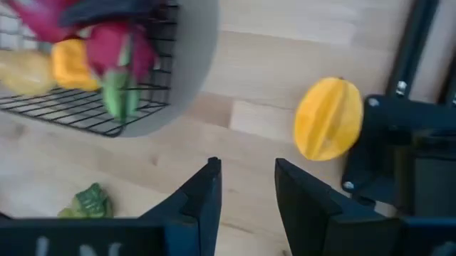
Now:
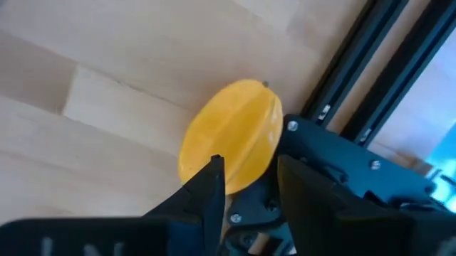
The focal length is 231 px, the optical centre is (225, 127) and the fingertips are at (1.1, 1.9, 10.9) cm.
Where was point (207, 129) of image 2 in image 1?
[304, 119]
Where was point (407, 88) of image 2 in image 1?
out of view
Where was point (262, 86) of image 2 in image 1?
[338, 79]
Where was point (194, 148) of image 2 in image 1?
[301, 135]
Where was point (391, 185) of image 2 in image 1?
out of view
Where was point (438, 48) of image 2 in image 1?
out of view
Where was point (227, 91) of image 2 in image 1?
[312, 90]
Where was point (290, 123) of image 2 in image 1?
[370, 100]
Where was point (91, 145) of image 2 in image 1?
[245, 143]
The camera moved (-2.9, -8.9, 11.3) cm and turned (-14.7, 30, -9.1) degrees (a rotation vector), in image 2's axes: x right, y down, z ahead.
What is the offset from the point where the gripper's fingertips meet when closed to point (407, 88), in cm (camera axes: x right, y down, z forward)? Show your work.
Same point in image 1: out of view, so can't triangulate
Estimated depth ≈ 21.5 cm
Right of the camera ≈ 17.2 cm
Down from the camera ≈ -3.6 cm
From the fingertips = (right, down, depth) - fingertips = (17.2, -3.6, 21.5) - (1.1, 1.9, 10.9) = (16.1, -5.5, 10.6) cm
Between the fingers? no
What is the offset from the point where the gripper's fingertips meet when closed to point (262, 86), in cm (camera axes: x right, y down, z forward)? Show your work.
Same point in image 1: (338, 79)
Lens distortion: small
Corrected for the turn = (338, 79) rotated by (14.7, -30, 9.1) degrees = (223, 30)
Disparity in y = 30 - 86 = -56 px
Pixels from centre = 30 - 127 = -97 px
Depth = (focal length × move down - pixels from centre × move ahead) / disparity = (231 × (-8.9) - (-97) × 11.3) / (-56) = (-2055.9 - (-1096.1)) / (-56) = -959.8 / (-56) = 17.1 cm
Right of the camera = (x - centre x) × depth / focal length = (262 - 225) × 17.1 / 231 = 2.7 cm
Down from the camera = (y - centre y) × depth / focal length = (86 - 127) × 17.1 / 231 = -3.0 cm
From the fingertips = (right, down, depth) - fingertips = (2.7, -3.0, 17.1) - (1.1, 1.9, 10.9) = (1.6, -4.9, 6.2) cm
Between the fingers? no
